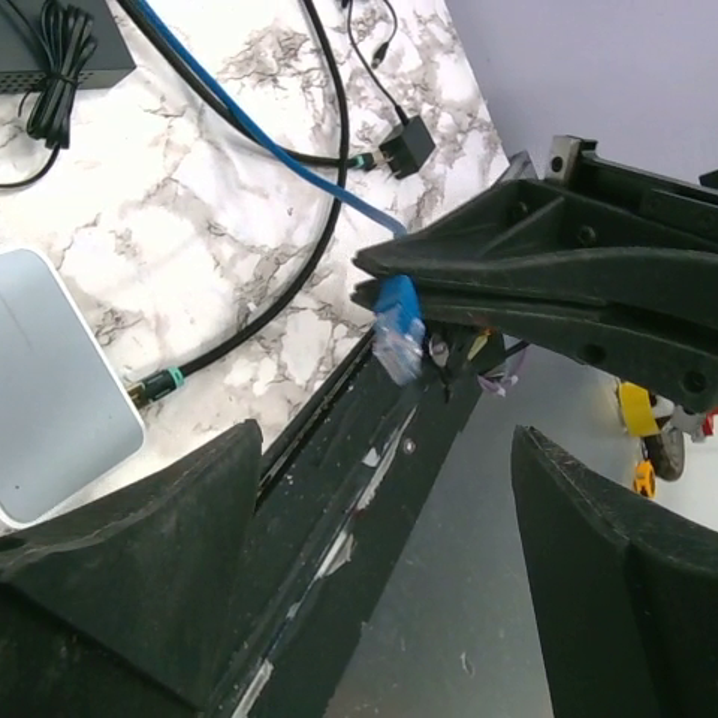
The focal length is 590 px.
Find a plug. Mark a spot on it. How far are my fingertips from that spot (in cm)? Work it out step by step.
Where the fingertips would meet: pixel (385, 440), depth ≈ 14.9 cm
Plug: pixel (409, 145), depth ≈ 50.2 cm
Forward = object depth - fingertip depth = 50.2 - 14.9 = 35.3 cm
Right of the fingertips ≈ 0.5 cm
Down from the fingertips ≈ -20.8 cm
Total distance = √(forward² + right² + down²) = √(35.3² + 0.5² + (-20.8)²) = 41.0 cm
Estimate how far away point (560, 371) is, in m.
0.772
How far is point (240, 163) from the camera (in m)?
0.376
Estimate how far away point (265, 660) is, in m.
0.331
